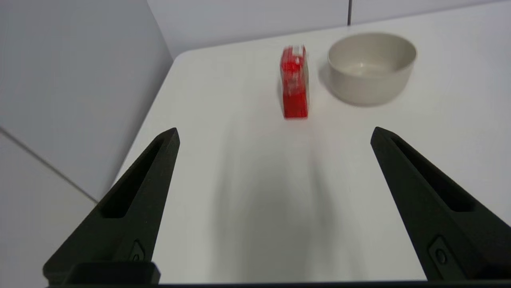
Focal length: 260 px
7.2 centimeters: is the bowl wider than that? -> yes
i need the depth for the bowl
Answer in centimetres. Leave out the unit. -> 40.2
